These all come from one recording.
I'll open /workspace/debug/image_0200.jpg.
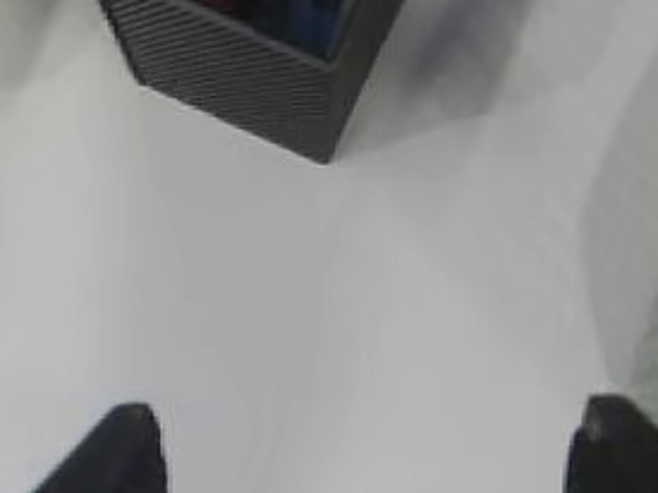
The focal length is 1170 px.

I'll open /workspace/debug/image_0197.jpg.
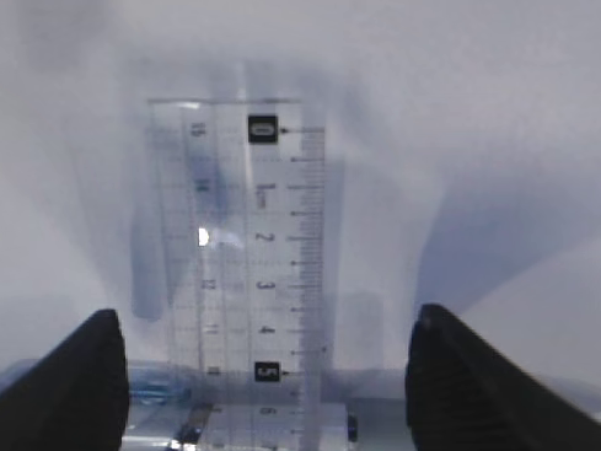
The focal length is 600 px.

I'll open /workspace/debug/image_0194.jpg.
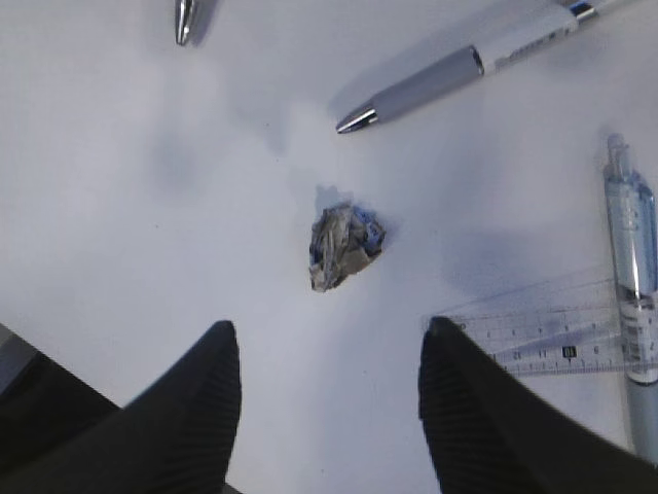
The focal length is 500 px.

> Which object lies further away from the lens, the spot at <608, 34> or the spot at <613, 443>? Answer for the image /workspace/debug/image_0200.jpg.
The spot at <608, 34>
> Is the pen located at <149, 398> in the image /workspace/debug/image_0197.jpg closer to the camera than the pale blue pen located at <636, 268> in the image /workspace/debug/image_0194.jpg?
Yes
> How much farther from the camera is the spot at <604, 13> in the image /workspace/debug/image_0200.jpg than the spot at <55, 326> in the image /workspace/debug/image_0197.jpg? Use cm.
26.6 centimeters
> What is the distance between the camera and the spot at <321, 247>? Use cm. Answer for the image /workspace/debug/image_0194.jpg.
19.8 centimeters
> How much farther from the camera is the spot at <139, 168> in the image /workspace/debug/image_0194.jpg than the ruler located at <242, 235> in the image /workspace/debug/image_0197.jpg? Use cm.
10.4 centimeters
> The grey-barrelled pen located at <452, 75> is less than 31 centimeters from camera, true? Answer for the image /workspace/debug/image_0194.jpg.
Yes
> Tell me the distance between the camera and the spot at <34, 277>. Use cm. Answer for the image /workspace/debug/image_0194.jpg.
22.8 centimeters
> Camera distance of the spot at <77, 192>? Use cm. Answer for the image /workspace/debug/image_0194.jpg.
21.5 centimeters
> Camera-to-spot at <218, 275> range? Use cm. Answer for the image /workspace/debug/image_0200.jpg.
38.1 centimeters
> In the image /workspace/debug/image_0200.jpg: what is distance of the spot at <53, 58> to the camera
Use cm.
39.3 centimeters
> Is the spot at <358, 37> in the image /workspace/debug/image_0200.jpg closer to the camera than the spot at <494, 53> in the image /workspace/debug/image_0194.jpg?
No
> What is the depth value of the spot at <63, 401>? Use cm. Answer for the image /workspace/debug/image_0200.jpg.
37.3 centimeters
